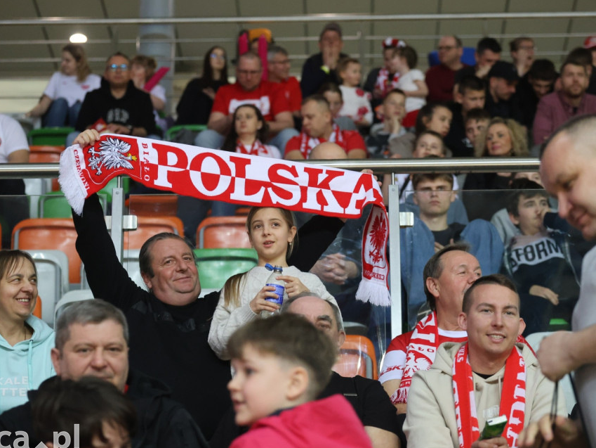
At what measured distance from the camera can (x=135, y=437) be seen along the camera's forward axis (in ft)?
17.7

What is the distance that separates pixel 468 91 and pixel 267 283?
7.42 metres

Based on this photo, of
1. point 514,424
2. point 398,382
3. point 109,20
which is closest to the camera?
point 514,424

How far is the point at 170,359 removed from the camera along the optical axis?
716cm

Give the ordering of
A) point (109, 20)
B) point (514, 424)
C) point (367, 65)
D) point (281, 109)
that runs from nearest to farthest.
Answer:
point (514, 424) → point (281, 109) → point (109, 20) → point (367, 65)

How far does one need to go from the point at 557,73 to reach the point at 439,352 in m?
9.09

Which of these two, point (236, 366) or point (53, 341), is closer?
point (236, 366)

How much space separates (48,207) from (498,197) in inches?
87.5

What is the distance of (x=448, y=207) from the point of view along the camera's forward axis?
877cm

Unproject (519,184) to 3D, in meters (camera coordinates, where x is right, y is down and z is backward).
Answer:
(1.14, -0.20, -9.43)

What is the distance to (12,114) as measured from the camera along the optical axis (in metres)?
19.4

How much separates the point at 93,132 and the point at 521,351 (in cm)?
223

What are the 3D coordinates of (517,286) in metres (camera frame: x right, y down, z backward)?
(1.02, 0.29, -8.53)

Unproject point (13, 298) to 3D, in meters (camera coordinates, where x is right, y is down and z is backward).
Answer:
(-1.19, 0.31, -7.64)

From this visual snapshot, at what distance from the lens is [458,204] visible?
28.8 feet

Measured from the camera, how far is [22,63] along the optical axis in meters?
25.4

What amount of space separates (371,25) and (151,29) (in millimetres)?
5918

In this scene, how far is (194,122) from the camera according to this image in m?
15.5

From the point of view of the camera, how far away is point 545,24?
79.9 ft

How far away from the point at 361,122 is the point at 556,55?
959 centimetres

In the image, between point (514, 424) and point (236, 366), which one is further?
point (514, 424)

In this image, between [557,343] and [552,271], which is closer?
[557,343]

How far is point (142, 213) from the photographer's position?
8.86 meters
